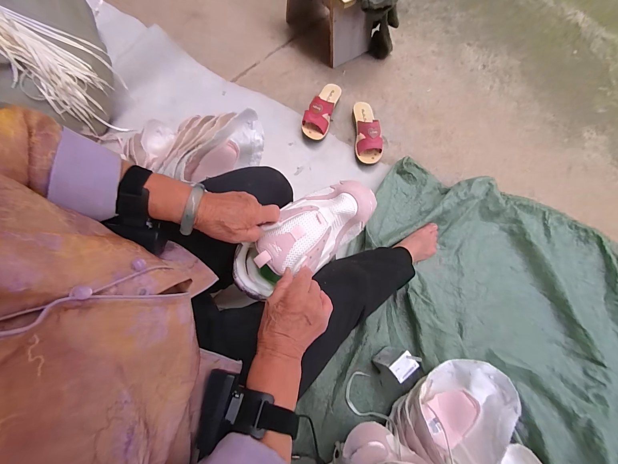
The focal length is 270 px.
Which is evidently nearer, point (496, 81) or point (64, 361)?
point (64, 361)

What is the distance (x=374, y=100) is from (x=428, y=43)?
353mm

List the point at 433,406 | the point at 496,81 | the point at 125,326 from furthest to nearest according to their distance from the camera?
the point at 496,81, the point at 433,406, the point at 125,326

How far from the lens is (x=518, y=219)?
79.4 centimetres

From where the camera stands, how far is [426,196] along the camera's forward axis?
2.660 ft

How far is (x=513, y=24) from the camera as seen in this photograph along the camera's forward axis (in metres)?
1.097

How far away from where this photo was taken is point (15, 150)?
243 millimetres

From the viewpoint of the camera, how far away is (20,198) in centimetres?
21.5

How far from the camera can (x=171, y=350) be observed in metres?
0.248

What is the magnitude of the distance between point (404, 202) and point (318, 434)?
0.640 meters

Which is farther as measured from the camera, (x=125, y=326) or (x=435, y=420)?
(x=435, y=420)

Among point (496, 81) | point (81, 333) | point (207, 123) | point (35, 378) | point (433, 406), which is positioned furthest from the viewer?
point (496, 81)

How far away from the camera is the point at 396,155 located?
884mm

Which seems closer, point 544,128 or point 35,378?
point 35,378

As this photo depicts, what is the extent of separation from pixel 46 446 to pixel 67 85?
2.970 ft

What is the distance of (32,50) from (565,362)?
1.555 m

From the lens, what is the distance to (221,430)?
0.272m

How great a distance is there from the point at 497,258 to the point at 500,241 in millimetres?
53

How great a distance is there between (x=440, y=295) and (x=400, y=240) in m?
0.184

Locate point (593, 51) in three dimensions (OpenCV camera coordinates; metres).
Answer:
(1.088, -0.690, 1.047)

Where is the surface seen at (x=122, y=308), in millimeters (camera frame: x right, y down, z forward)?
(-145, 59, 212)

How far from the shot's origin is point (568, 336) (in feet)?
2.332

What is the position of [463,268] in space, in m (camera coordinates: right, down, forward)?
(0.436, 0.102, 0.772)
